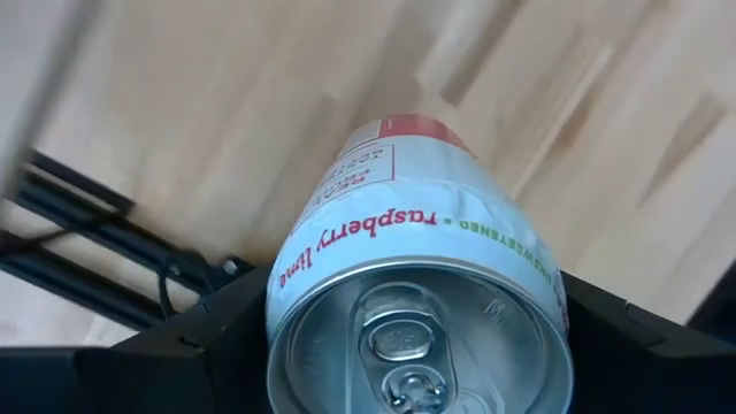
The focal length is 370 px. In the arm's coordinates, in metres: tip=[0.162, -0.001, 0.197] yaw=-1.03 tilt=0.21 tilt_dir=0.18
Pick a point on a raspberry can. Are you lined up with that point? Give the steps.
Raspberry can: pixel (420, 300)
Going straight down, the gripper lands at: (404, 275)
Error right in the picture ≈ -0.003 m
Error up in the picture ≈ 0.007 m (measured in the arm's xy plane; from this camera angle, the point appears below the landing spot)
Picture right, in the arm's axes = (cos(yaw), sin(yaw)) = (cos(-1.03), sin(-1.03)) = (0.515, -0.857)
Picture up, in the arm's axes = (-sin(yaw), cos(yaw)) = (0.857, 0.515)
Move = error right × picture right + error up × picture up = -0.003 × (0.515, -0.857) + 0.007 × (0.857, 0.515) = (0.004, 0.006) m
Goal = tip + move = (0.162, -0.001) + (0.004, 0.006) = (0.166, 0.005) m
Distance to move = √(0.004² + 0.006²) = 0.007 m
Lined up (within 0.02 m)? 0.007 < 0.02, so yes
